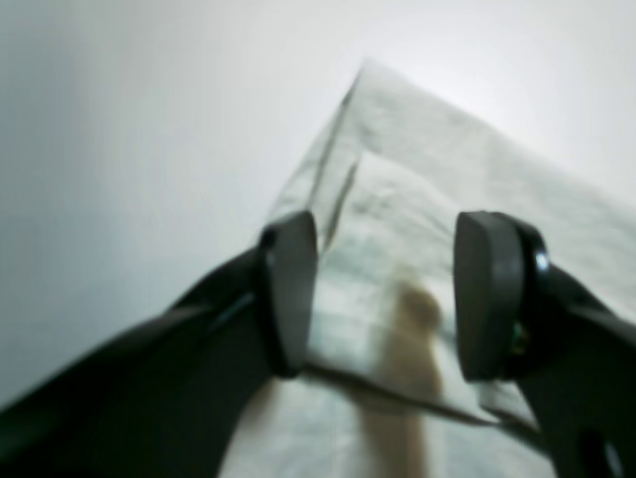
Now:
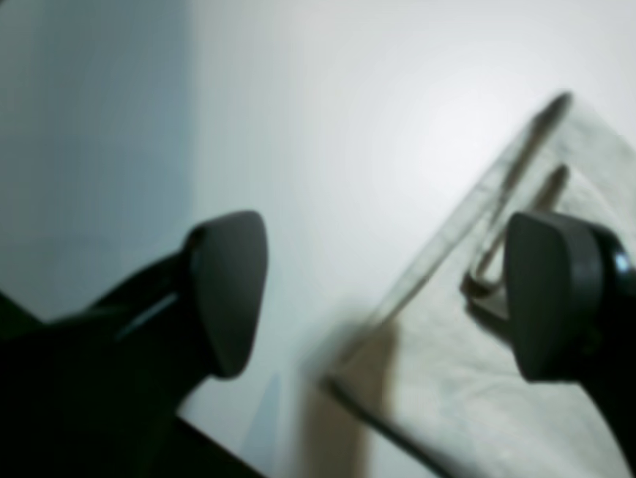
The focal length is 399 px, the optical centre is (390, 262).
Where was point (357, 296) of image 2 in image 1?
hidden
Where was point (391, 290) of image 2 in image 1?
hidden
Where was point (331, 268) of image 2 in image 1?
hidden
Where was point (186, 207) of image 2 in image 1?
out of view
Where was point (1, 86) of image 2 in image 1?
out of view
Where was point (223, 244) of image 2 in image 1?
on the gripper
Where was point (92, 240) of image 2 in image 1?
out of view
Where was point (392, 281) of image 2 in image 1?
hidden
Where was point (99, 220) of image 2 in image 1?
out of view
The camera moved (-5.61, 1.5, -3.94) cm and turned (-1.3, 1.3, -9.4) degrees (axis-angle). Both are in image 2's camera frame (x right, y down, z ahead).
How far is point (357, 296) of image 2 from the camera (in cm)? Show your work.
Same point in image 1: hidden, so can't triangulate
Depth ≈ 17.9 cm
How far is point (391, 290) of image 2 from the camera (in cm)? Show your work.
Same point in image 1: hidden, so can't triangulate
Depth ≈ 18.2 cm
